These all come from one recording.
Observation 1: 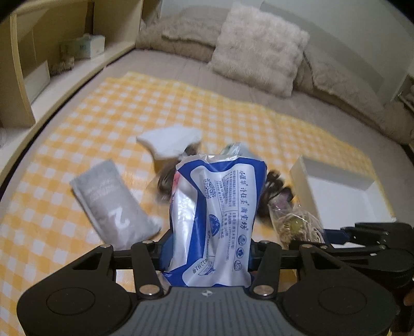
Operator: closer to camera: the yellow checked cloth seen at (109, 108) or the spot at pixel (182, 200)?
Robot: The spot at pixel (182, 200).
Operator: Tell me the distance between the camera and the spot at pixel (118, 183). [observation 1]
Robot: 24.7cm.
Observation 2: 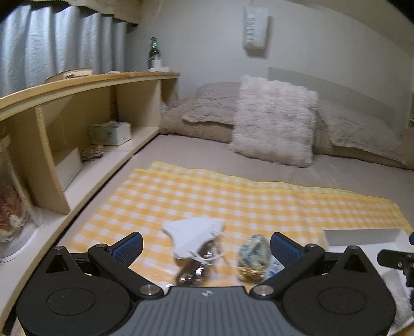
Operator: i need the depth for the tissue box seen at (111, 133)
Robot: 66.2cm.
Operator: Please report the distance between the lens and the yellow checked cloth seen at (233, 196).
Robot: 52.8cm.
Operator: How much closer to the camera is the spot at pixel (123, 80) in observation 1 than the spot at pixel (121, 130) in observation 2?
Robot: 23.2cm.
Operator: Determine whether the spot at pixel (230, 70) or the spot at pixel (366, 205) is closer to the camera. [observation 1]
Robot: The spot at pixel (366, 205).
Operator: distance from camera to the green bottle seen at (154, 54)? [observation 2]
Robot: 94.4cm.
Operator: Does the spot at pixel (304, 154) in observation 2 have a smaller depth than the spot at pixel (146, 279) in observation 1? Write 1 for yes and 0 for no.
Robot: 0
